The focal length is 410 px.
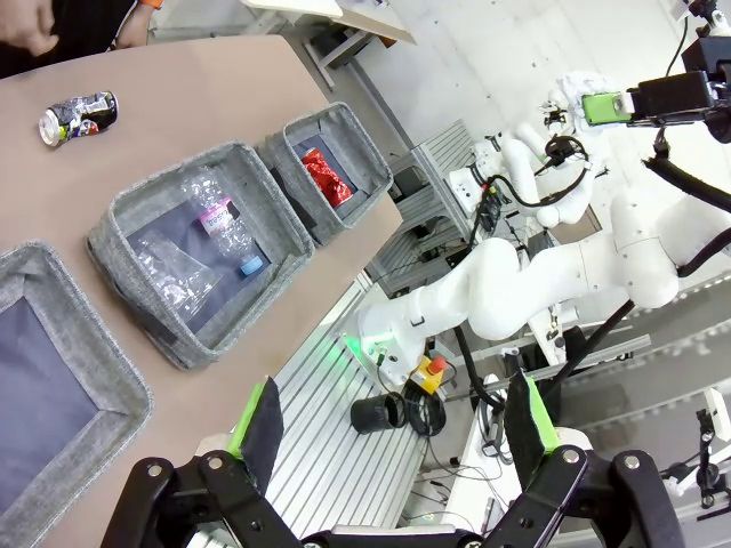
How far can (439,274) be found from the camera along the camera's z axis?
219.4 centimetres

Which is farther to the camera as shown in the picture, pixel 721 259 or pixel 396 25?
pixel 721 259

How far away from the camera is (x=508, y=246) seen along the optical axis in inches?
33.93

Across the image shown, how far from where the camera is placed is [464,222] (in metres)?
1.896

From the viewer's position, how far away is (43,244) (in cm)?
32.0

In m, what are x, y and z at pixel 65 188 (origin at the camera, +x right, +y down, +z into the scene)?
(-0.392, -0.118, 0.421)

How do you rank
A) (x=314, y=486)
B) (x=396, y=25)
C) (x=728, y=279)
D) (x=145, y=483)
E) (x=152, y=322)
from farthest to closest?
(x=728, y=279) → (x=396, y=25) → (x=314, y=486) → (x=152, y=322) → (x=145, y=483)

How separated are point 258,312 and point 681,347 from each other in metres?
3.480

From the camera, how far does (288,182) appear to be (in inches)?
27.80

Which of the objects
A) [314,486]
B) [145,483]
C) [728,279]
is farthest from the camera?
[728,279]

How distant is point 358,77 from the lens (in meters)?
3.437

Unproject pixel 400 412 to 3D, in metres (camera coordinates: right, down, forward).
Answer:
(0.065, 0.290, 0.880)

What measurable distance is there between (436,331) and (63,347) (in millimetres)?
749

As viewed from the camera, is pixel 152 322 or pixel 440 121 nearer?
pixel 152 322

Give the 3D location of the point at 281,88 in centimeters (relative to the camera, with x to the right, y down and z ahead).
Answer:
(-20.3, -43.9, 85.9)

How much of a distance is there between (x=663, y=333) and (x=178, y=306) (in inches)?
145.64

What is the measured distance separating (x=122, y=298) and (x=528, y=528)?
50.8 centimetres

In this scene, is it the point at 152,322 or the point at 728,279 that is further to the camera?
the point at 728,279

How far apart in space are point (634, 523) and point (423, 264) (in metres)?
2.227

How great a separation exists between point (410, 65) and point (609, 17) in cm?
177.2

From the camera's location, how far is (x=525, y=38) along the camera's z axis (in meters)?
2.780

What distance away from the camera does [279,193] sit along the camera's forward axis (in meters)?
0.627

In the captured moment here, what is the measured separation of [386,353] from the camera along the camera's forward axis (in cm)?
97.5
